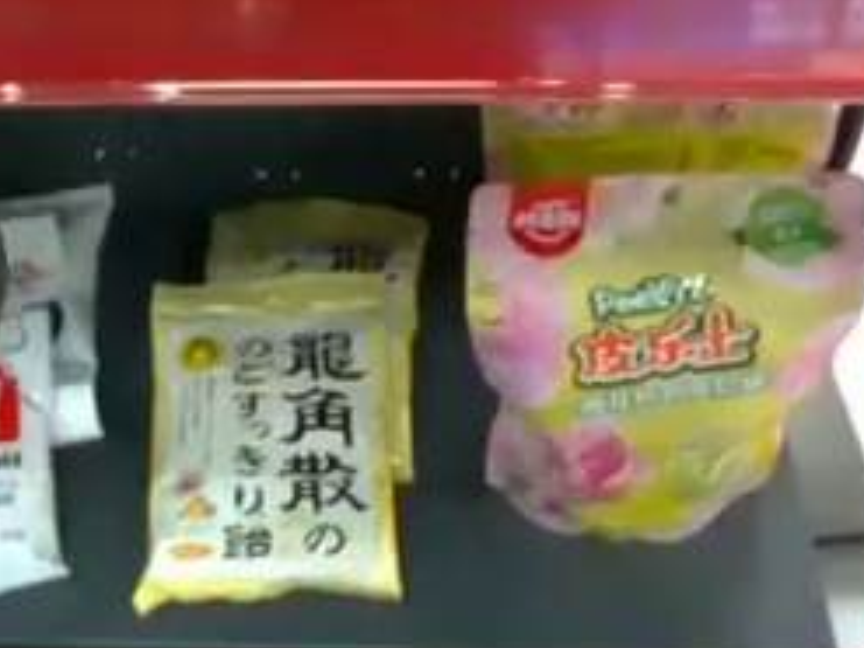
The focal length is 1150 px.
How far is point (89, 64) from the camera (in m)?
0.239
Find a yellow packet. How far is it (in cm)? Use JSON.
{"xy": [267, 485], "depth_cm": 58.6}
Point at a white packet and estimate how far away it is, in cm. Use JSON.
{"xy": [82, 204], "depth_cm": 70.4}
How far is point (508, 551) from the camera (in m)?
0.585
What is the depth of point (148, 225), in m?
0.725
